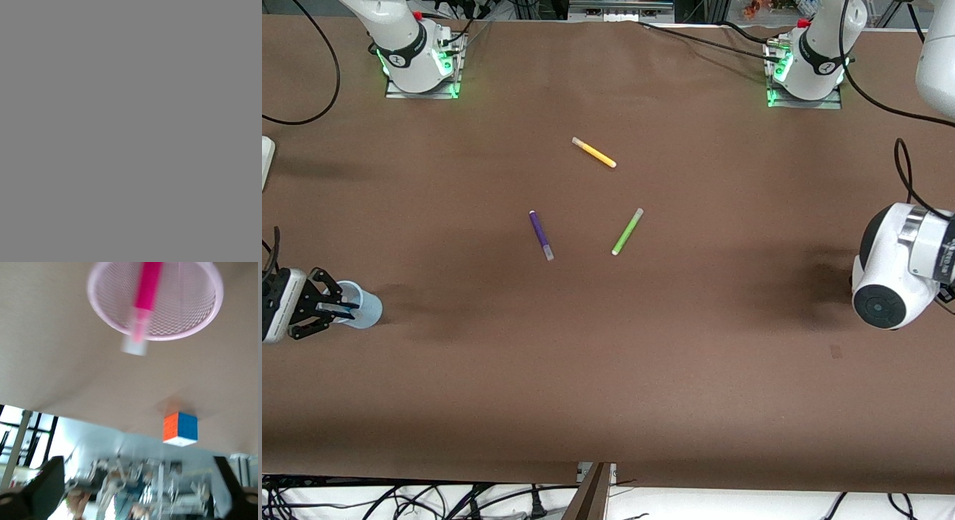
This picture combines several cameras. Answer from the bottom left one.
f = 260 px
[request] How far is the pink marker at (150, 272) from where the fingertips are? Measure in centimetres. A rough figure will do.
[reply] I estimate 13 centimetres.
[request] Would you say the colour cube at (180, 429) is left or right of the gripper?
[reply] Right for the colour cube at (180, 429).
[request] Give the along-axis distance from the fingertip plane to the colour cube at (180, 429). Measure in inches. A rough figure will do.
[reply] Around 16 inches forward.
